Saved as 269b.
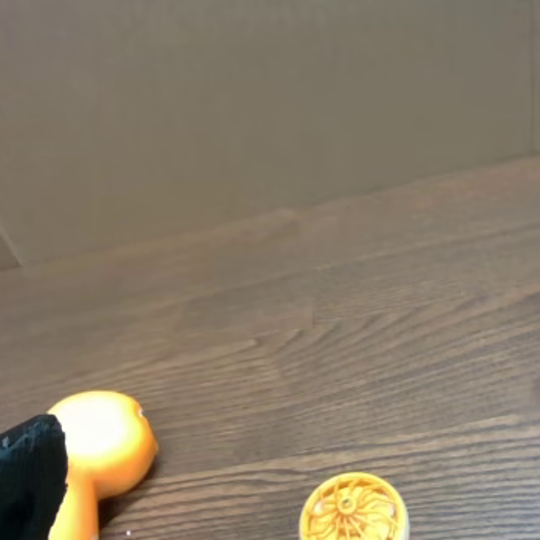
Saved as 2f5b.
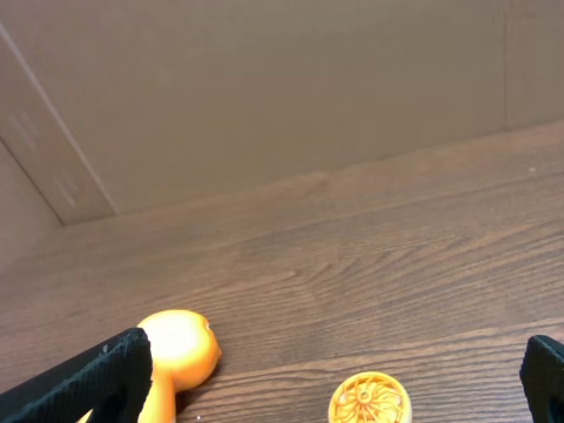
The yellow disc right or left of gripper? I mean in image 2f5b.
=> Right.
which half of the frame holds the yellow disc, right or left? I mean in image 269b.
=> Right.
